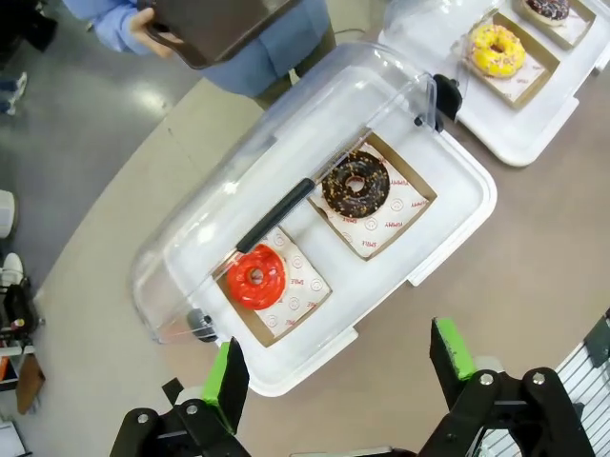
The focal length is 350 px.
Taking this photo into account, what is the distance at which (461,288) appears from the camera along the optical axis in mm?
437

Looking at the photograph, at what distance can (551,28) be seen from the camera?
15.39 inches

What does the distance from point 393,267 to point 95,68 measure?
267.6 centimetres

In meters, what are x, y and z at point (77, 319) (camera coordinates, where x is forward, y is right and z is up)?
(1.810, -1.430, -0.548)

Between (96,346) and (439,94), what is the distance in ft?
6.986

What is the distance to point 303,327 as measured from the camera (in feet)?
1.584

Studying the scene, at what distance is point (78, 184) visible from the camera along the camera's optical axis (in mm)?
1945

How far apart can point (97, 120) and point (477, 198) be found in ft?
7.726

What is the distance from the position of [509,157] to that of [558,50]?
248 millimetres

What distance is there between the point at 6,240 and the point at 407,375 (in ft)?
10.714

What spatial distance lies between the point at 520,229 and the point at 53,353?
8.750 ft

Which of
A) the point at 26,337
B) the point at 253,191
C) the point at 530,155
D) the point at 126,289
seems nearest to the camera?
the point at 253,191

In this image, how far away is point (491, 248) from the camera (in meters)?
0.430

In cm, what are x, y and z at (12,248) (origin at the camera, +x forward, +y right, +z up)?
(214.8, -243.4, -13.5)

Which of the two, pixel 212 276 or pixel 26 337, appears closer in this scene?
pixel 212 276

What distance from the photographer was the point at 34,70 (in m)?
2.453

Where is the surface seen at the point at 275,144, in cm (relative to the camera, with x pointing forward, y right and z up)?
(33.8, -2.8, 8.9)

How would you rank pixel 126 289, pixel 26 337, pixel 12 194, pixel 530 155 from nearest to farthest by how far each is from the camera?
pixel 530 155 → pixel 126 289 → pixel 26 337 → pixel 12 194

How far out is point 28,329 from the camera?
1.875 m

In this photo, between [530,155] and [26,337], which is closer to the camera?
[530,155]

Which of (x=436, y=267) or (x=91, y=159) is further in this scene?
(x=91, y=159)

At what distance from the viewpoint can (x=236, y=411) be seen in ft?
0.365

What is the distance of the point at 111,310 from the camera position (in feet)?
5.627
